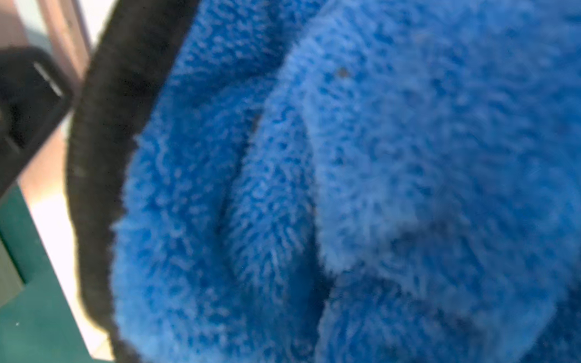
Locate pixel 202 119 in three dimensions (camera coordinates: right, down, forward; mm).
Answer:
(-16, -12, 77)

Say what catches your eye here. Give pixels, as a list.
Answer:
- cloth (407, 147)

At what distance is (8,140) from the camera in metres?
0.104

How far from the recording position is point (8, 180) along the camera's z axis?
4.12 inches

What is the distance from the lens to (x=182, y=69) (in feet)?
0.246

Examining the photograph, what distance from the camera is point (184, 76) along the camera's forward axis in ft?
0.247

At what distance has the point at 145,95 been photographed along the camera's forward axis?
7.5 cm

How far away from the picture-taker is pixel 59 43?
0.364 ft

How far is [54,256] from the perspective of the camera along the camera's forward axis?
15.6 centimetres

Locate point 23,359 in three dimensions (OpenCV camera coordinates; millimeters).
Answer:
(-121, 77, 209)

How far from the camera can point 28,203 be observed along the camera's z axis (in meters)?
0.147

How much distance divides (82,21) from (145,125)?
5.6 cm
